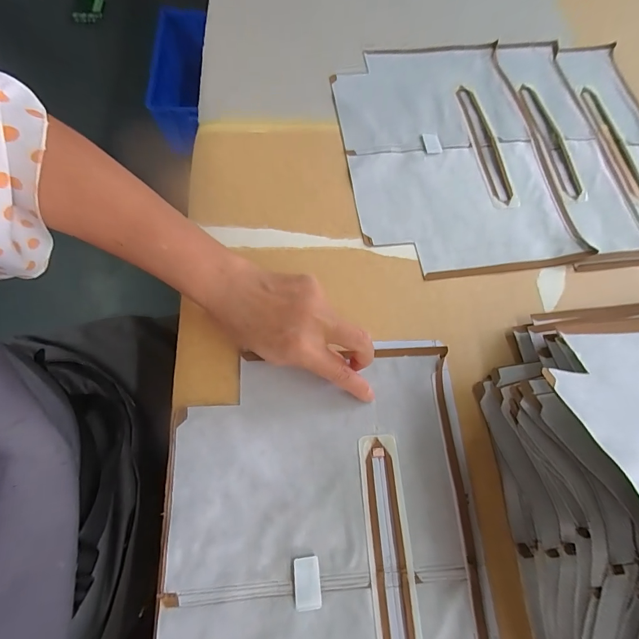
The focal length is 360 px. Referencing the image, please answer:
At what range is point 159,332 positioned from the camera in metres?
0.47

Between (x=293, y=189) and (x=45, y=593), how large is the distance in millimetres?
417

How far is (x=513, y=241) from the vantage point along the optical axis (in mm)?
394

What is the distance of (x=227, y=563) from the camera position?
0.27 metres

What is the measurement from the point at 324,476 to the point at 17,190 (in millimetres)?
320

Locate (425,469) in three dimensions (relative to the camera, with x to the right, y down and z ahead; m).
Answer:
(0.091, 0.128, 0.306)

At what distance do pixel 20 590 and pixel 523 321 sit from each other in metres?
0.42

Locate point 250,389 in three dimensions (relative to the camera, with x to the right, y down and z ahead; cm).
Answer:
(-6.1, 6.2, 32.0)

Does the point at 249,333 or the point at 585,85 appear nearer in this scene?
the point at 249,333

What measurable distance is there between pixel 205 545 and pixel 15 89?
1.200 feet

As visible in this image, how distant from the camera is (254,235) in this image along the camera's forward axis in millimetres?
382

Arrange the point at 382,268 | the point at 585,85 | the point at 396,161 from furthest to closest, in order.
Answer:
the point at 585,85 > the point at 396,161 > the point at 382,268

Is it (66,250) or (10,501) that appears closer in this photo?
(10,501)

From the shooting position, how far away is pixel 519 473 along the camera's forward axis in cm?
29.2

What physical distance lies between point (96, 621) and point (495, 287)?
1.525ft

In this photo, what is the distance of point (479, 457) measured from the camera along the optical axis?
1.033 ft

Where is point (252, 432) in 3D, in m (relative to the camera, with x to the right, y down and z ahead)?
(-0.057, 0.097, 0.309)

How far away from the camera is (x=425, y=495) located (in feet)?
0.98

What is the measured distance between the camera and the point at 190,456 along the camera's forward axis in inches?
11.75

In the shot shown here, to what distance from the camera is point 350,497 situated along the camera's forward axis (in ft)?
0.97

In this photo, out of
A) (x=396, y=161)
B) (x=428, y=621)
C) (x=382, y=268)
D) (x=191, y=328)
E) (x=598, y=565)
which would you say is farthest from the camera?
(x=396, y=161)

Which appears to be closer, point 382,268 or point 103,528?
point 103,528

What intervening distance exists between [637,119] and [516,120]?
16.5 centimetres
